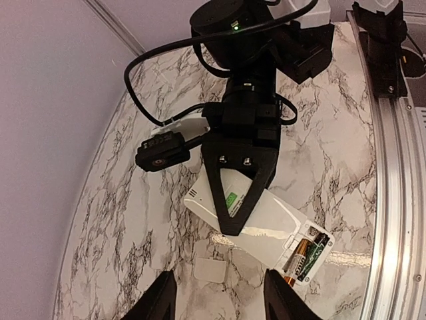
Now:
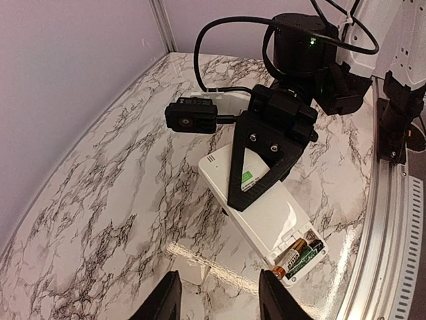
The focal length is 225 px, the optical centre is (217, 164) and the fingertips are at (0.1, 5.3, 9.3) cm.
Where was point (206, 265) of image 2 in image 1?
[224, 261]
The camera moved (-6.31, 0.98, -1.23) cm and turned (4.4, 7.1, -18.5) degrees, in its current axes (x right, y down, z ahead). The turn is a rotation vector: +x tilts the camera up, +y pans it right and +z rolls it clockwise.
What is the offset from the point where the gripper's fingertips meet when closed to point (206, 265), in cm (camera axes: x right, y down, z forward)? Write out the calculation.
In image 1: (224, 261)
Lens distortion: small
Without the rotation = (224, 261) rotated by (-4.4, -7.1, 18.5) degrees = (161, 276)
Disparity in x = 161 - 206 = -45 px
Pixels from centre = 161 - 217 = -56 px
Depth = (focal length × move right - pixels from centre × move ahead) / disparity = (225 × (-6.31) - (-56) × (-1.23)) / (-45) = (-1419.75 - 68.88) / (-45) = -1488.63 / (-45) = 33.1 cm
Right of the camera ≈ -1.8 cm
Down from the camera ≈ 15.8 cm
Offset = (right, down, depth) - fingertips = (-1.8, 15.8, 33.1) - (0.1, 5.3, 9.3) = (-1.9, 10.5, 23.8) cm
Between the fingers? no
